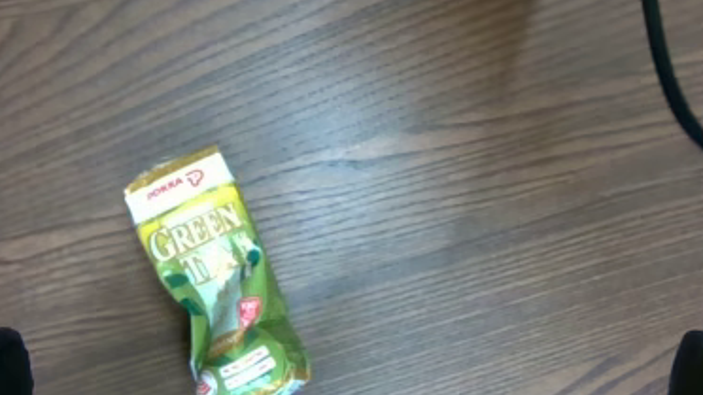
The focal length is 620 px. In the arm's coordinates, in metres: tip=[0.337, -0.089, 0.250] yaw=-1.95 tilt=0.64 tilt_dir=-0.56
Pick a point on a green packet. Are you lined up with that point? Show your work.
Green packet: at (193, 222)
Where the gripper would land, going straight down: (281, 286)
Gap right in the image ≈ -0.044 m
Gap up in the image ≈ 0.032 m
Image right, in the arm's axes = (cos(yaw), sin(yaw)) = (cos(-1.95), sin(-1.95)) = (-0.370, -0.929)
Image up, in the arm's axes = (-sin(yaw), cos(yaw)) = (0.929, -0.370)
Move = gap right × image right + gap up × image up = -0.044 × (-0.370, -0.929) + 0.032 × (0.929, -0.370) = (0.046, 0.029) m
Target = tip + move = (0.337, -0.089) + (0.046, 0.029) = (0.383, -0.060) m
Distance to move = √(0.046² + 0.029²) = 0.054 m
Lined up (within 0.02 m)? 0.054 ≥ 0.02, so no
